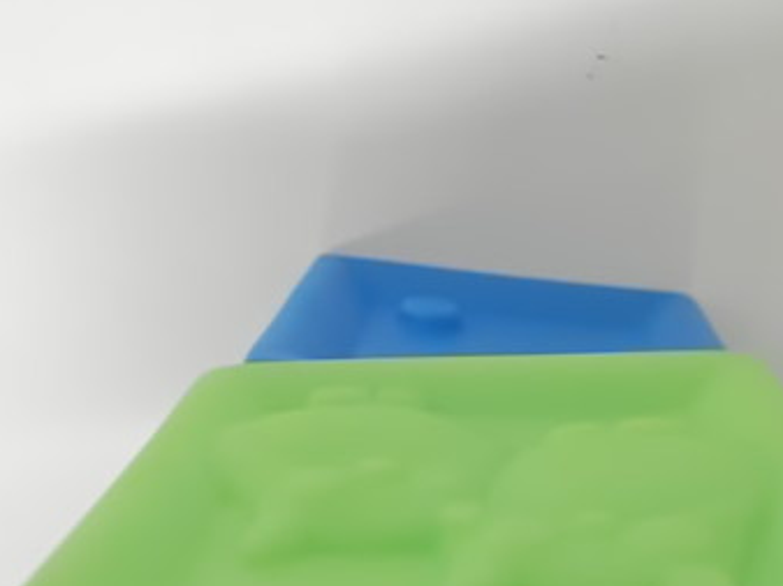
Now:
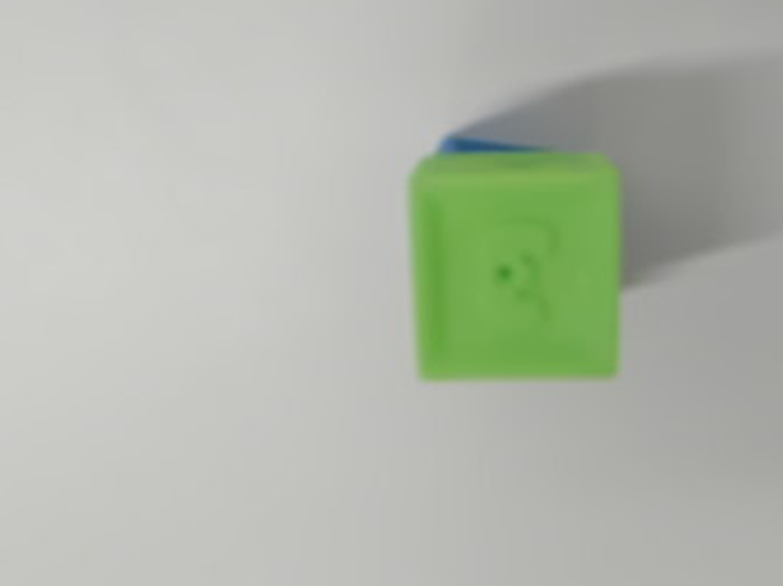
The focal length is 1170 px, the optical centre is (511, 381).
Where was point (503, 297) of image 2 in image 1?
out of view
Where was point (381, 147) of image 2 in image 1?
[162, 281]
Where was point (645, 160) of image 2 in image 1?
out of view
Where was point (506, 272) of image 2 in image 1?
out of view
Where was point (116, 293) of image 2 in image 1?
out of view
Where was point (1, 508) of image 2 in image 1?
out of view
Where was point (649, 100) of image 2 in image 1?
out of view
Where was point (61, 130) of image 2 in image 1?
out of view
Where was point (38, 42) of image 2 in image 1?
out of view
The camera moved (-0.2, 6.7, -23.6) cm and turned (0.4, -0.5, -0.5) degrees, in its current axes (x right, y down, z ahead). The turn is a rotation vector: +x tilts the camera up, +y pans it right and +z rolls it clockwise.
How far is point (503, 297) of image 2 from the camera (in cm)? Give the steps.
Same point in image 1: out of view, so can't triangulate
Estimated depth ≈ 31.1 cm
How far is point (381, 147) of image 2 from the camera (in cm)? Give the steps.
Same point in image 1: (162, 281)
Lens distortion: small
With the camera's turn undone = (162, 281) rotated by (-0.4, 0.5, 0.5) degrees = (174, 286)
Disparity in x = 174 − 381 = -207 px
Pixels from centre = 174 − 511 = -337 px
Depth = (focal length × move right − pixels from centre × move ahead) / disparity = (1170 × (-0.2) − (-337) × (-23.6)) / (-207) = (-234 − 7953.2) / (-207) = -8187.2 / (-207) = 39.6 cm
